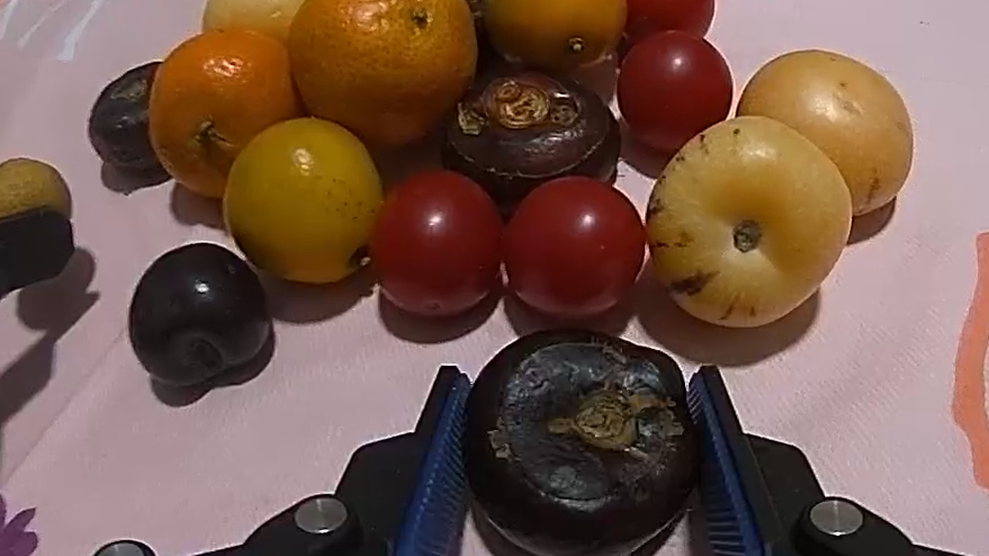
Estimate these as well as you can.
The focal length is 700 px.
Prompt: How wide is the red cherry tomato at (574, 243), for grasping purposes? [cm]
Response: 2.7 centimeters

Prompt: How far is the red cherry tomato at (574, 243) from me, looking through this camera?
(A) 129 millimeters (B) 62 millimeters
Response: A

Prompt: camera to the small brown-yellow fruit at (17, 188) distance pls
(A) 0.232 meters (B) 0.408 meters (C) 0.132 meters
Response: C

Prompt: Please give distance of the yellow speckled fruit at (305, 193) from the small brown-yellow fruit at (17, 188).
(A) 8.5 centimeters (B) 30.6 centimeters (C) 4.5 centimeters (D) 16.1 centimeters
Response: A

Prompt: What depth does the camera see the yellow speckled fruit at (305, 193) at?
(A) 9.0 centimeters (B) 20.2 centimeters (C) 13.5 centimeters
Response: C

